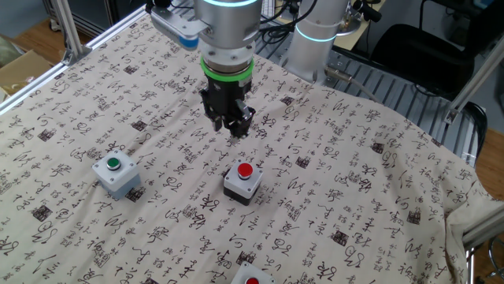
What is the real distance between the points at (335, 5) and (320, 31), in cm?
8.2
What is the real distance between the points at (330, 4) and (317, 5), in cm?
3.3
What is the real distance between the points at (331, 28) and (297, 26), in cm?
10.4
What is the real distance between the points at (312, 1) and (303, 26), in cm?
7.8
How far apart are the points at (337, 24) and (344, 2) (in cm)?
6.9
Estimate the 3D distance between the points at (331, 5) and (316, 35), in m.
0.09
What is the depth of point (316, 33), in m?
1.00
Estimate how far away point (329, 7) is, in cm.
93.8
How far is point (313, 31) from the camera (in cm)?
99.8
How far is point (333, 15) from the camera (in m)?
0.96
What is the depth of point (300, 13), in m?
1.01
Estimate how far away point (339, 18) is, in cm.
98.2
